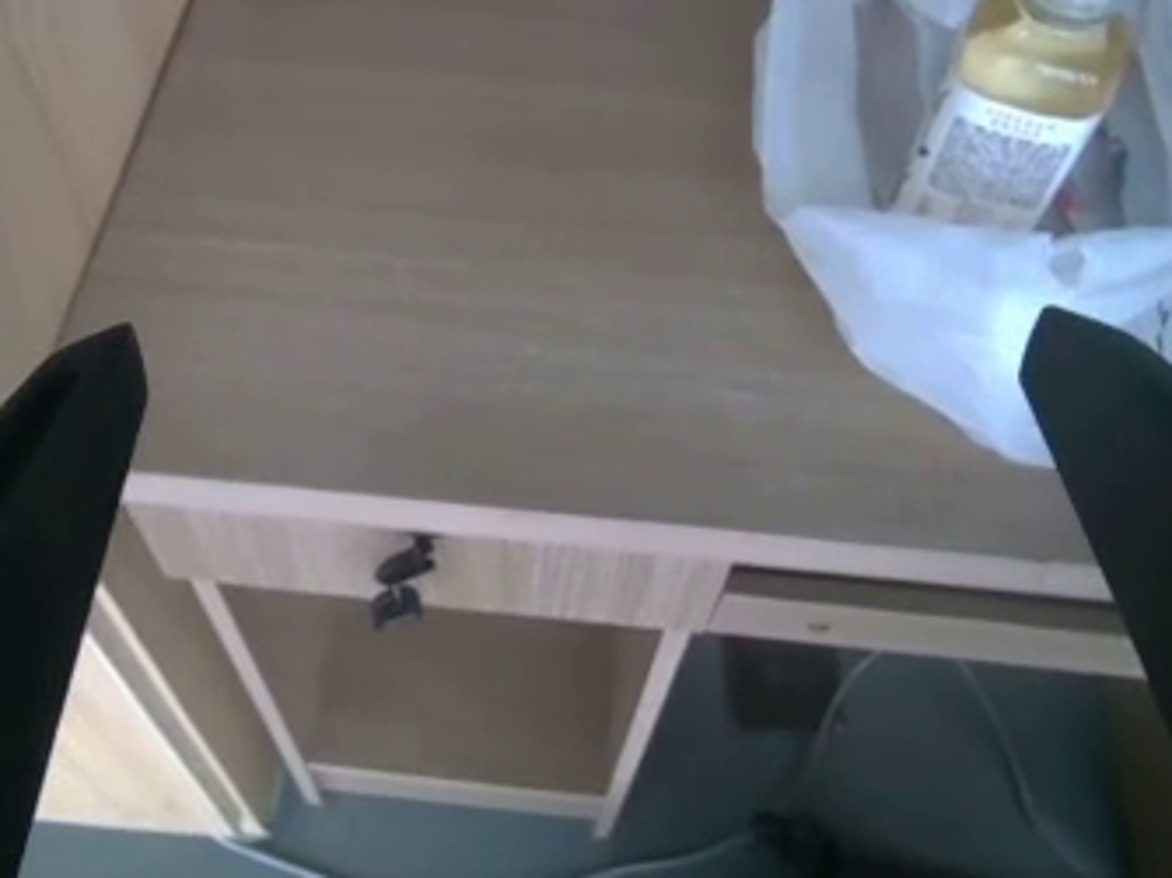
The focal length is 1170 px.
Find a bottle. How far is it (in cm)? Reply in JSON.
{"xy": [1026, 92], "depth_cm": 44.9}
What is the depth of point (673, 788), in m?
1.133
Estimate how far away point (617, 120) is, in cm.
62.3
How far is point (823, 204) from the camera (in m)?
0.485
